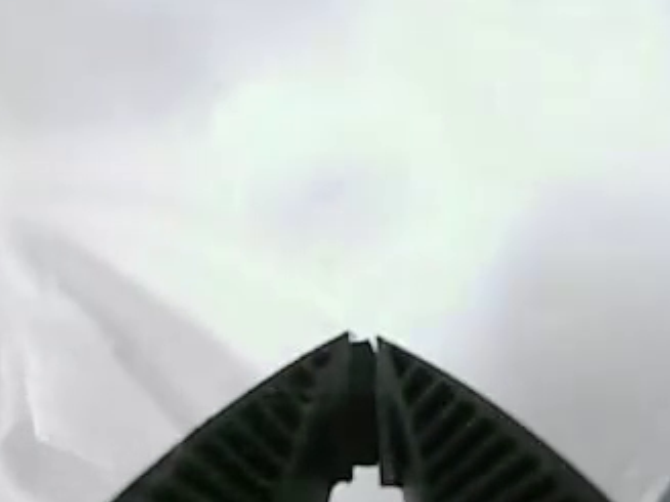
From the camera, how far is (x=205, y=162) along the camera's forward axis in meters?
0.170

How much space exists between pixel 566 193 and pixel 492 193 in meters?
0.013

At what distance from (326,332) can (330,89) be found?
47mm

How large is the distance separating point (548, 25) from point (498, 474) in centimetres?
8.6

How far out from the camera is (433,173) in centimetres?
16.8

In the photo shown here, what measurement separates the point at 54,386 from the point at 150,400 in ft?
0.062

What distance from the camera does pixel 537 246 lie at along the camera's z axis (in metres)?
0.172

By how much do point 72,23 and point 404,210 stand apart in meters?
0.066

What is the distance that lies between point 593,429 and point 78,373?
4.06 inches

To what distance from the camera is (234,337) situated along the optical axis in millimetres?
182

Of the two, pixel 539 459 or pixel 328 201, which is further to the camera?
pixel 328 201

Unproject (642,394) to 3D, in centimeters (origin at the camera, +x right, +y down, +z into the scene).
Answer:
(6.1, 2.9, 18.1)

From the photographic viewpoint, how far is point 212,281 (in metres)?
0.178

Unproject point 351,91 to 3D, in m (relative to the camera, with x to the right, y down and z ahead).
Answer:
(0.003, -0.028, 0.164)

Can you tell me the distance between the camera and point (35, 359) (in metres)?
0.186

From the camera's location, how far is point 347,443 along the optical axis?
12.5 cm

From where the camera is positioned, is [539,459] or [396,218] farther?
[396,218]

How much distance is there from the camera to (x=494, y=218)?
0.170 meters

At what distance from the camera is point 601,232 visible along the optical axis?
170 millimetres

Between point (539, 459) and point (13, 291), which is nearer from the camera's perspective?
point (539, 459)

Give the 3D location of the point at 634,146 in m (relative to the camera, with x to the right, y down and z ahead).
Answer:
(0.054, -0.019, 0.164)
